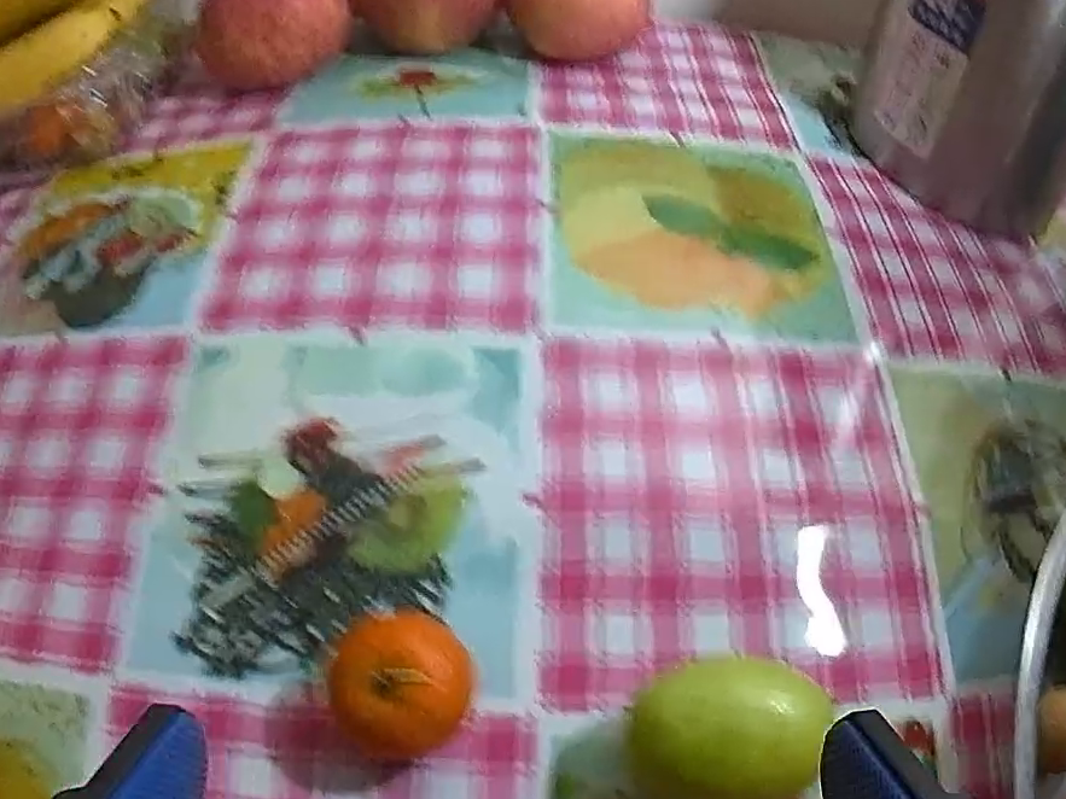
Question: After turning this image a quarter turn clockwise, is the green fruit at (726, 735) above or below the small orange at (397, 669)?
Answer: Below.

Question: Trimming a strip off just one side edge, which side, right or left, would you crop to cut out the small orange at (397, 669) but keep the green fruit at (726, 735)?
Answer: Left.

